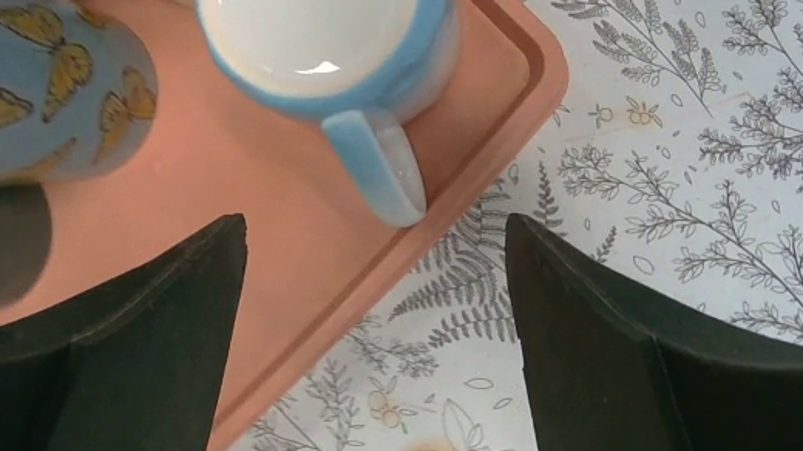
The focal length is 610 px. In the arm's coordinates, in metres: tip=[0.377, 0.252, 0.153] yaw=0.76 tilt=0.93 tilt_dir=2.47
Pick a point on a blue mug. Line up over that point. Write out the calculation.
Blue mug: pixel (13, 85)
Where the gripper would land: (414, 211)
Gap right in the image ≈ -0.131 m
Gap up in the image ≈ 0.043 m
Image right, in the arm's axes = (cos(yaw), sin(yaw)) = (cos(0.76), sin(0.76)) = (0.725, 0.689)
Image up, in the arm's axes = (-sin(yaw), cos(yaw)) = (-0.689, 0.725)
Move = gap right × image right + gap up × image up = -0.131 × (0.725, 0.689) + 0.043 × (-0.689, 0.725) = (-0.125, -0.059) m
Target = tip + move = (0.377, 0.252) + (-0.125, -0.059) = (0.252, 0.193) m
Distance to move = √((-0.125)² + (-0.059)²) = 0.138 m
Lined up before moving (within 0.02 m)? 0.138 ≥ 0.02, so no
